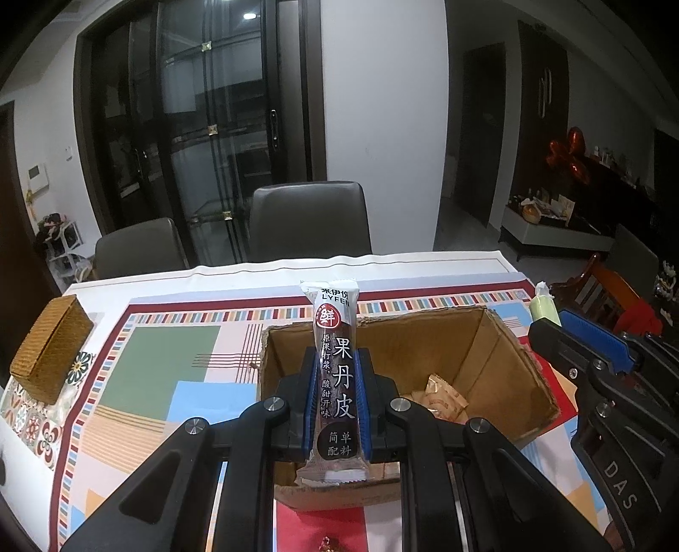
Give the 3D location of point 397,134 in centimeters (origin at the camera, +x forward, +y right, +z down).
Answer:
(105.6, 28.7, -72.8)

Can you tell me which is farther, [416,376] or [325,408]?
[416,376]

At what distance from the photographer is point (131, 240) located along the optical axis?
0.625 meters

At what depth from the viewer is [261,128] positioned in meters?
1.111

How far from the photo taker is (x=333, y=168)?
1.160m

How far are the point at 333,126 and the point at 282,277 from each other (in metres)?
0.863

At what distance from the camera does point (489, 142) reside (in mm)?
2143

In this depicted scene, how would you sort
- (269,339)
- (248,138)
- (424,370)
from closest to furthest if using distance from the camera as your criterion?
(269,339) < (424,370) < (248,138)

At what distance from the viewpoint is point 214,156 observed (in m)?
1.175

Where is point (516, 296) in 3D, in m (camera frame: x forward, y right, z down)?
(0.482, 0.400, 0.016)

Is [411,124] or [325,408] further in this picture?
[411,124]

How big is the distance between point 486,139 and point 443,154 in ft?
5.905

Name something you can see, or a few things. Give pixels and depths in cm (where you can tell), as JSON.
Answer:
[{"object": "open cardboard box", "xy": [500, 361], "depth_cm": 22.6}, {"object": "green candy", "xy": [541, 303], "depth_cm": 11.3}, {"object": "long dark fruit-leather bar", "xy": [338, 374], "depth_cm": 10.9}, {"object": "woven box", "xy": [51, 348]}, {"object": "small wrapped candy", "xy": [326, 544]}]

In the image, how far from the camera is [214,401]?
322 mm

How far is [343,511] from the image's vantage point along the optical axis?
0.681 ft

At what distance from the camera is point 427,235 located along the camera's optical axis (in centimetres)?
139.7

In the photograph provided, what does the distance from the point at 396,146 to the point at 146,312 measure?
1195mm

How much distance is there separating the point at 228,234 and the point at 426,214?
1165 mm
